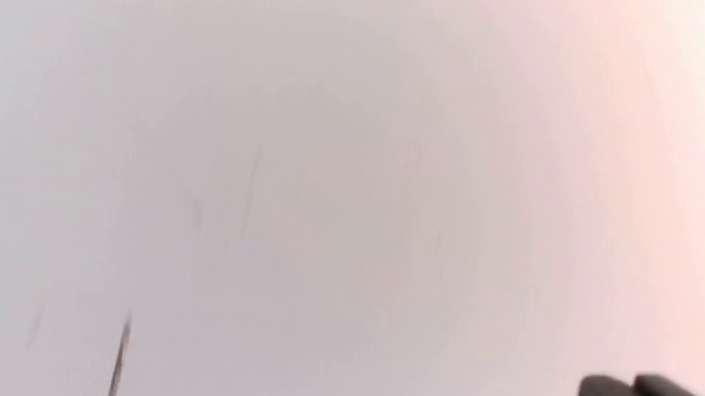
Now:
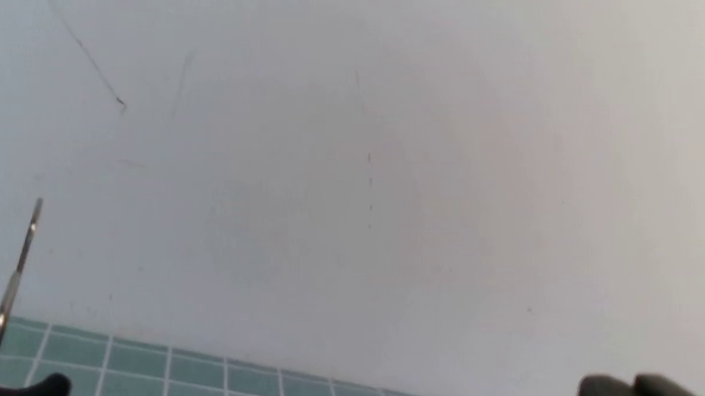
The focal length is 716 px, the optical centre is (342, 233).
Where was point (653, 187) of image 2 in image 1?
out of view
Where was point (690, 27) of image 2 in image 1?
out of view
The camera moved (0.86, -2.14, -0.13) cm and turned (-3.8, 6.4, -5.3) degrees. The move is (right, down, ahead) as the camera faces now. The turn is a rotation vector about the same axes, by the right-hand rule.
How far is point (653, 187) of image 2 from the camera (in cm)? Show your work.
In image 1: out of view, so can't triangulate
Estimated depth ≈ 67.4 cm
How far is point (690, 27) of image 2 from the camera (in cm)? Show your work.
In image 1: out of view, so can't triangulate
Estimated depth ≈ 62.2 cm
